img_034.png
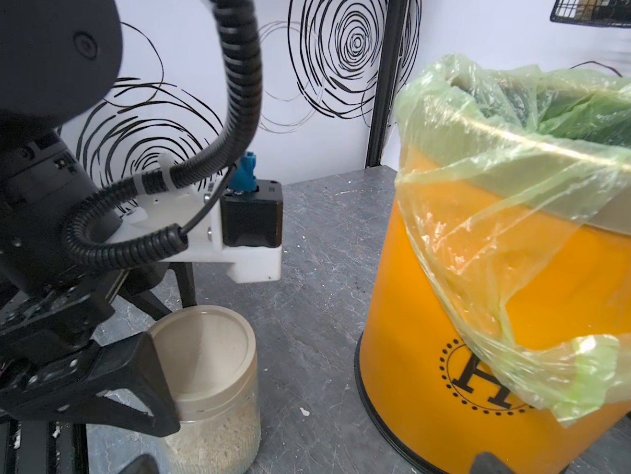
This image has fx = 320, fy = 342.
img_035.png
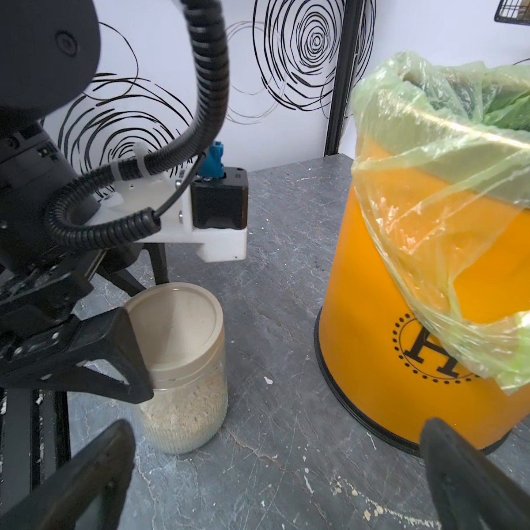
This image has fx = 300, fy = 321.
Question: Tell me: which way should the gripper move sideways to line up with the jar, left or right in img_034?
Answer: left

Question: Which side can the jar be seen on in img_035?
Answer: left

